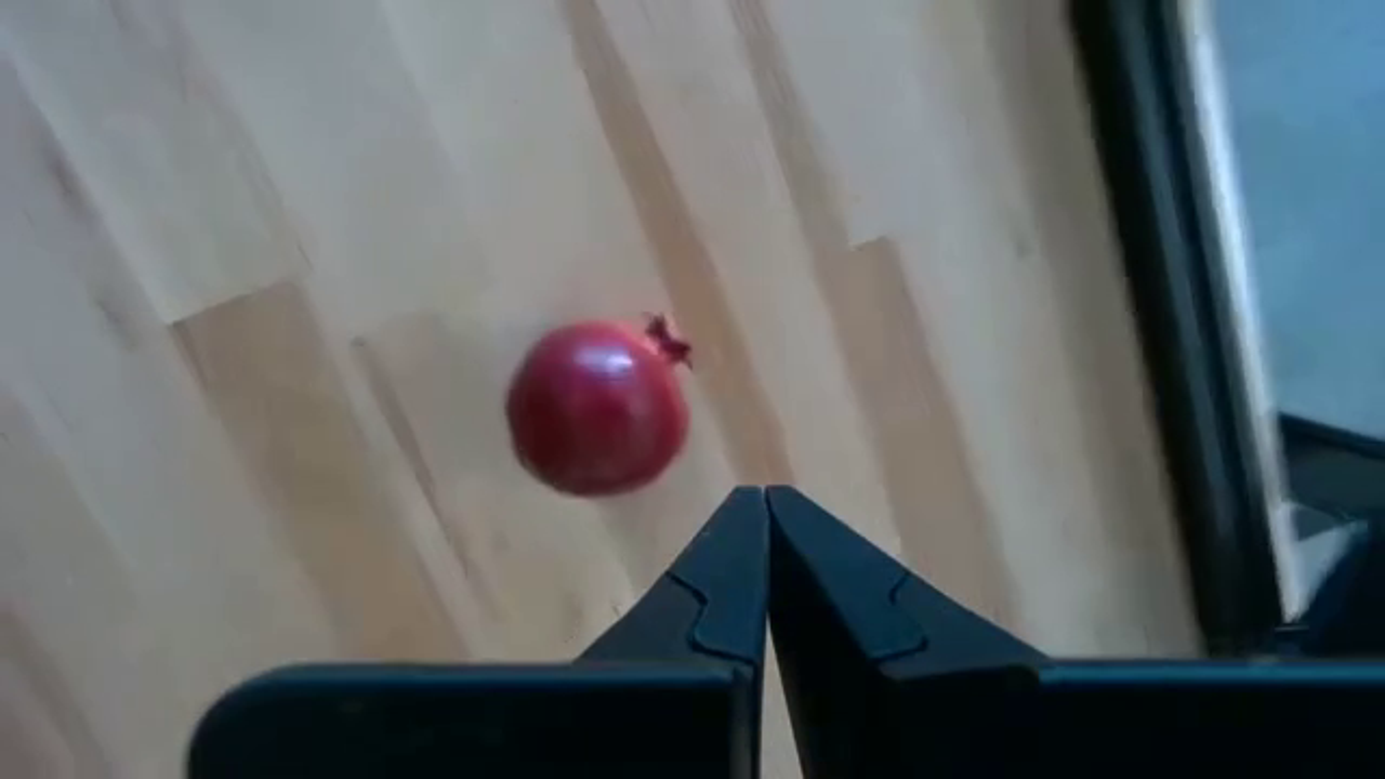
How wide is the red round fruit at pixel 596,407 from the gripper's point of view? I need it in centimetres. Just the number.
=> 5.1
How far back from the lens is the red round fruit at pixel 596,407? I need it in centimetres. Just the number.
=> 18.7
